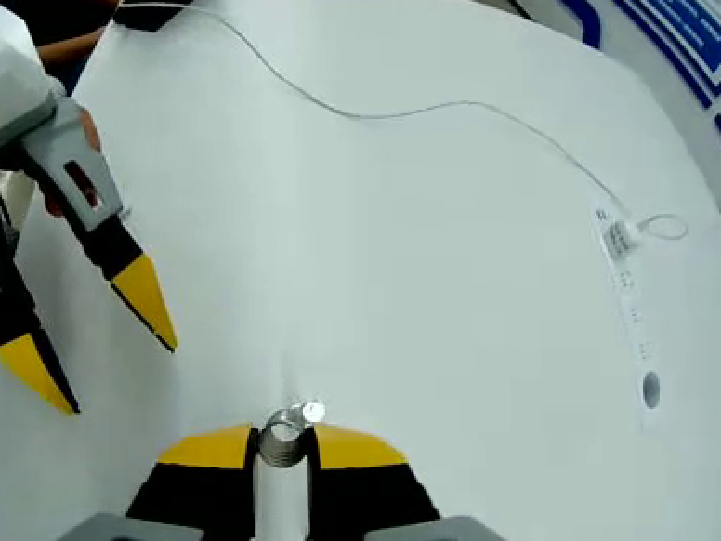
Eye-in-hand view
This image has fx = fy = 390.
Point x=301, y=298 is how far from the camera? approx. 270 mm
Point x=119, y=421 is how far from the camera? approx. 200 mm
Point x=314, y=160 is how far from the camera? approx. 324 mm
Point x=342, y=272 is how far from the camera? approx. 287 mm
